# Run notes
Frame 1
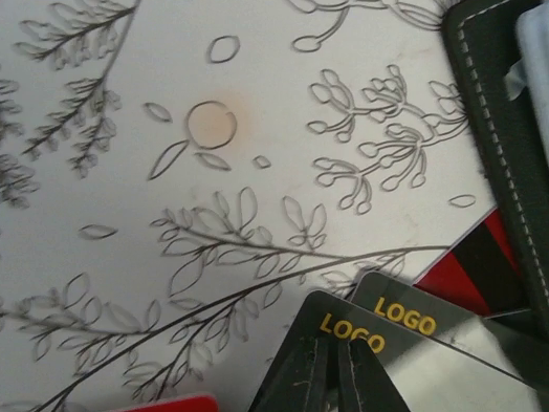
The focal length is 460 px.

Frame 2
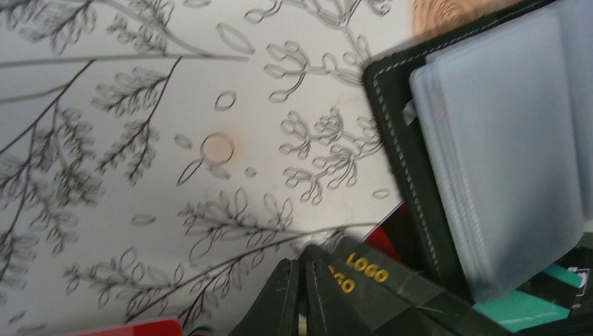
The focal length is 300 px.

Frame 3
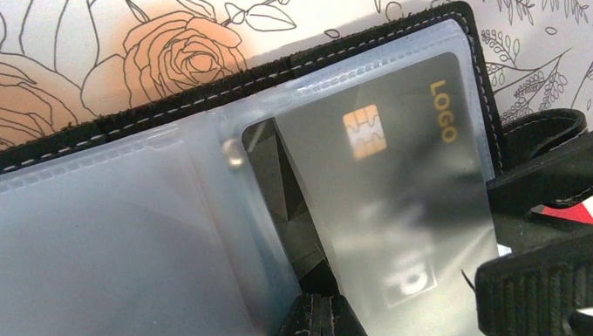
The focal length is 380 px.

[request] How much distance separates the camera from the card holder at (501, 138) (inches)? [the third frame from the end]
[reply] It's about 3.7 inches away.
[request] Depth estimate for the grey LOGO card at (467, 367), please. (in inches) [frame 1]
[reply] It's 4.1 inches away.
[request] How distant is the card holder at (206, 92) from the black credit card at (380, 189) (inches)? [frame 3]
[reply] Estimated: 1.8 inches.
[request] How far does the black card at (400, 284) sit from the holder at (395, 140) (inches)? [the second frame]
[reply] They're about 1.8 inches apart.
